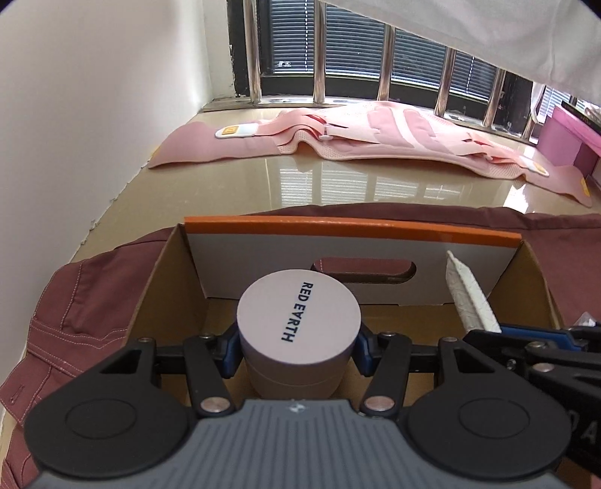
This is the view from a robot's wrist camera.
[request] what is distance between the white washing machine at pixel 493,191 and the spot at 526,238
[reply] not in frame
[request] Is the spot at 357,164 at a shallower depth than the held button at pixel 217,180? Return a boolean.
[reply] held button not found
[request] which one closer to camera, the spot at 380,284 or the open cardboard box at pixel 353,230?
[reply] the open cardboard box at pixel 353,230
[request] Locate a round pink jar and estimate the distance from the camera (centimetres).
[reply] 299,320, 11.4 centimeters
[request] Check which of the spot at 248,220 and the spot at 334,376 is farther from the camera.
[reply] the spot at 248,220
